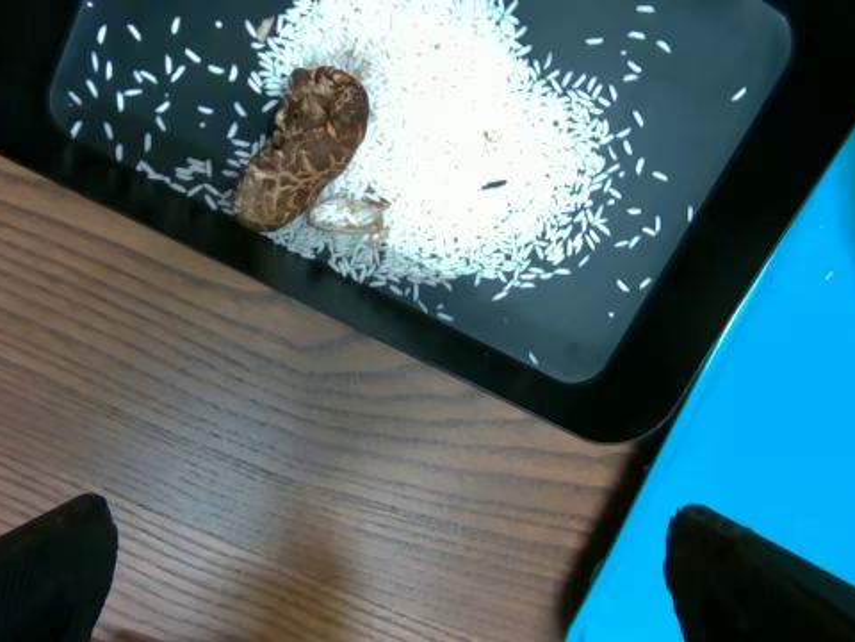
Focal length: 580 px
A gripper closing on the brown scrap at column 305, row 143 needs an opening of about 2.7 cm.
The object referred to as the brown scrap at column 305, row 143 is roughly 6.1 cm long.
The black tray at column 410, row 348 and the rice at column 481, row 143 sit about 8.4 cm from each other.
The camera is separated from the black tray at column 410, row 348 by 22.2 cm.
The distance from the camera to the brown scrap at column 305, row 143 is 19.9 cm.
